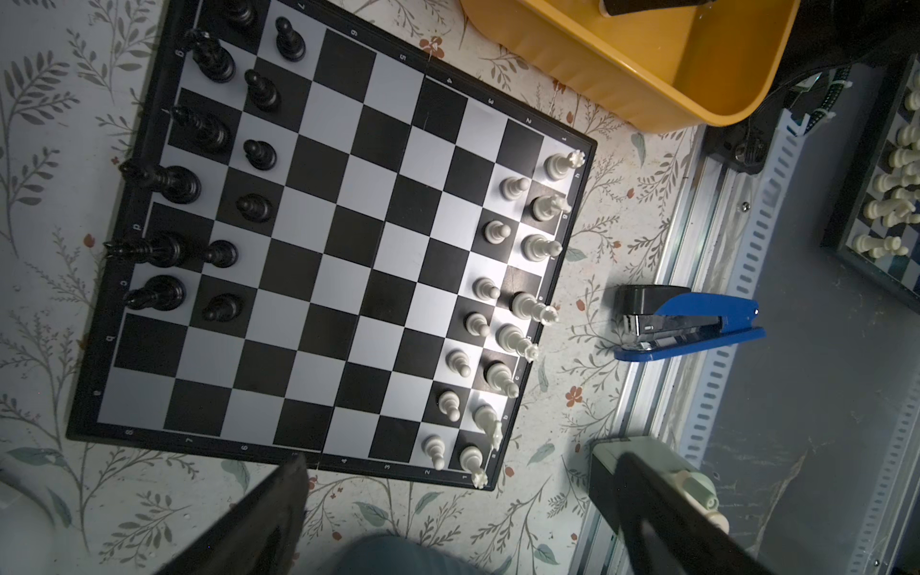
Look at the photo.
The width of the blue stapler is five centimetres.
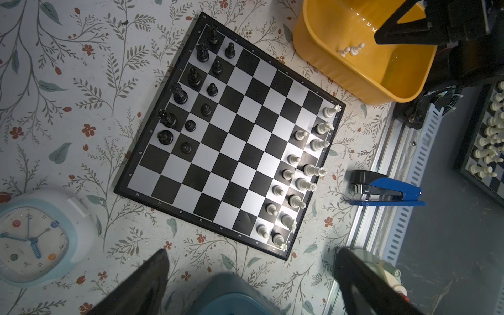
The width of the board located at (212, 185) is twenty-six centimetres.
